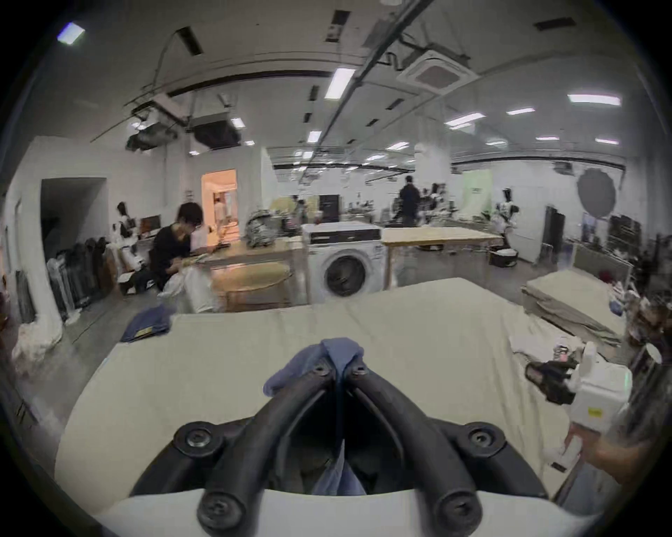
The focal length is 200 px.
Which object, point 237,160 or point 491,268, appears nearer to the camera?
point 491,268

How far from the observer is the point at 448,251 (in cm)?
417.2

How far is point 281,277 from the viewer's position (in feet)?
5.464

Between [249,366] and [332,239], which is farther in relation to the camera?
[332,239]

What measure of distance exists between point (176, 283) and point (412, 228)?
2.503 metres

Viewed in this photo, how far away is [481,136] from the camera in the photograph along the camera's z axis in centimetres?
587.4

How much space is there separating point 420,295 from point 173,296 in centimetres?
176.3

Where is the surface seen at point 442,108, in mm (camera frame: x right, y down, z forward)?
(3816, -5784, 4930)

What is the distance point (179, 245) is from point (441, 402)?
1862 mm

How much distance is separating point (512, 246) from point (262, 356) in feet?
15.093

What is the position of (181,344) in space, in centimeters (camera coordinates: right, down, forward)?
(-60.8, 29.7, 59.6)

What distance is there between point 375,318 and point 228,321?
0.652 m

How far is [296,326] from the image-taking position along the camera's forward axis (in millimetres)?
785

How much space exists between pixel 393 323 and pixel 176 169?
642.2 cm

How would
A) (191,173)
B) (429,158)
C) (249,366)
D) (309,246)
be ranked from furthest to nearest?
(429,158) > (191,173) > (309,246) > (249,366)

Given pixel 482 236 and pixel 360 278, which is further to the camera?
pixel 482 236

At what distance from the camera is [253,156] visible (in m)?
5.130

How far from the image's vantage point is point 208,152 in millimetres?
4651

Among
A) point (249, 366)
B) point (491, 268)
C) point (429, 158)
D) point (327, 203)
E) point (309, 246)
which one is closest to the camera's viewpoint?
point (249, 366)

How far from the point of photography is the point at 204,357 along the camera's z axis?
0.556m

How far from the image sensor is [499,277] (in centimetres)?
267.3

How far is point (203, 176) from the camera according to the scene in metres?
4.885

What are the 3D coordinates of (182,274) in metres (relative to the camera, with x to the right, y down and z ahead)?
(-1.165, 0.045, 1.223)
